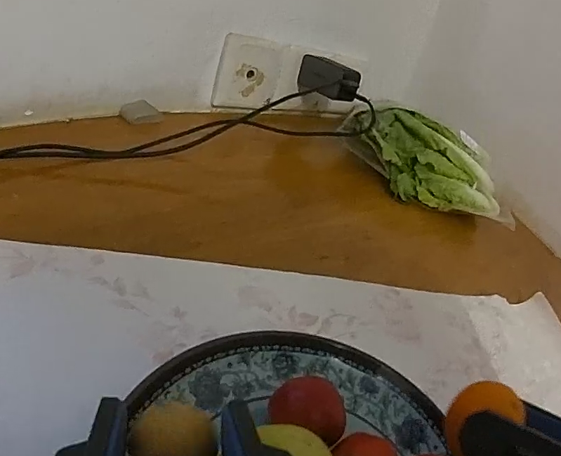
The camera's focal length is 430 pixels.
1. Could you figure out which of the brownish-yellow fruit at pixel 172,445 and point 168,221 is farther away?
point 168,221
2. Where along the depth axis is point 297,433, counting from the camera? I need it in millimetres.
about 121 millimetres
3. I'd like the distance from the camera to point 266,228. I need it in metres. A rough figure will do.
about 0.31 metres
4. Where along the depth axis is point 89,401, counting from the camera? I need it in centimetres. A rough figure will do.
about 15 centimetres
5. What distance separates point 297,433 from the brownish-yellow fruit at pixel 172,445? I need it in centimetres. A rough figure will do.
about 4 centimetres
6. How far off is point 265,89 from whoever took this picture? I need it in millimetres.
about 504 millimetres
